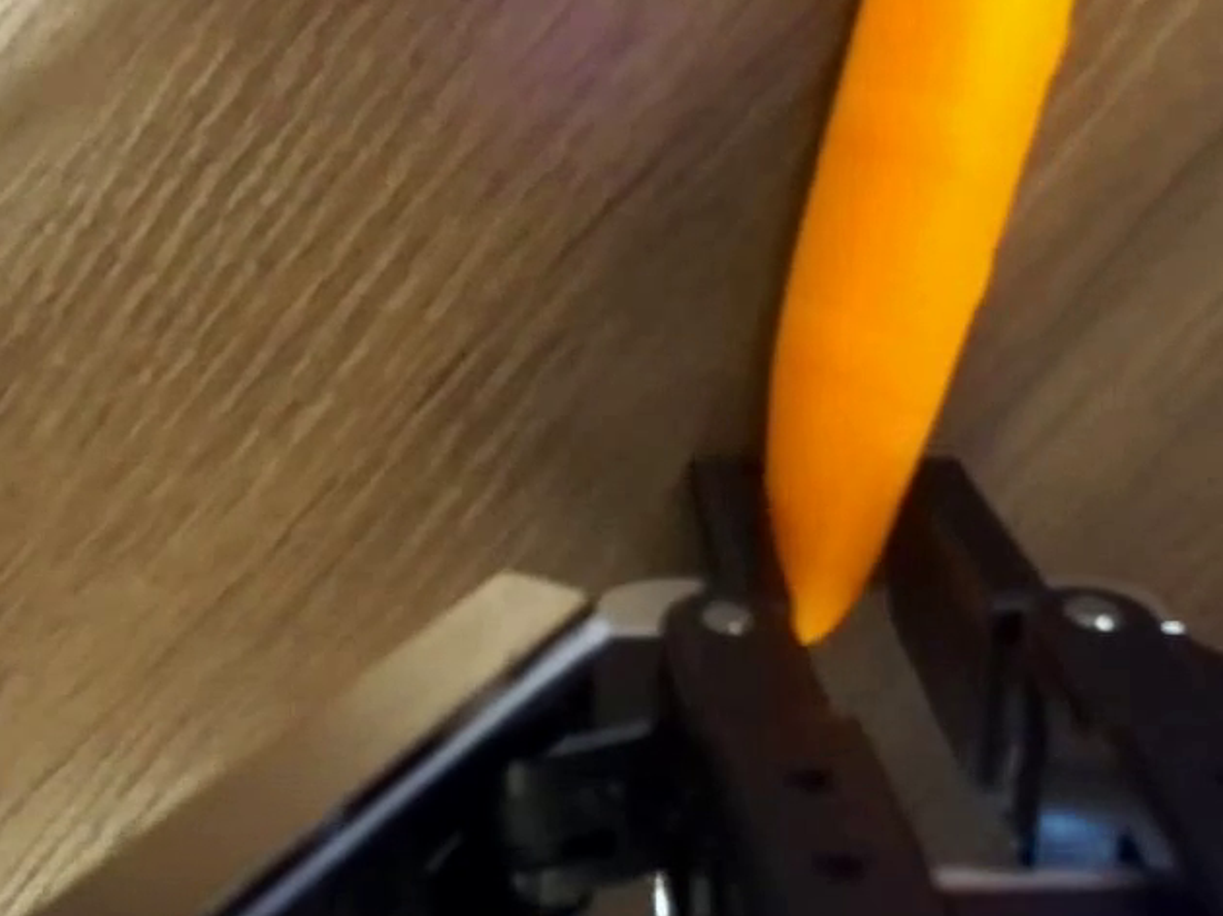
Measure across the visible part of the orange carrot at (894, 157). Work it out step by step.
True span ≈ 2.2 cm
Edges: (822, 137), (1018, 193)
Apparent span = √((1018 − 822)² + (193 − 137)²) = 204 px
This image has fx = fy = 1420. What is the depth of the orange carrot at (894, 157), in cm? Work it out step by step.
Depth = focal length × true span / apparent span = 1420 × 2.2 / 204 = 15.3 cm
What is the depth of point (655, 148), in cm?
16.8
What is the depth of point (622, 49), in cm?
16.4
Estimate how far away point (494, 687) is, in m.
0.116
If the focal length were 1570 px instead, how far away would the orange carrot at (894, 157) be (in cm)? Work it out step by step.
Depth = focal length × true span / apparent span = 1570 × 2.2 / 204 = 16.9 cm
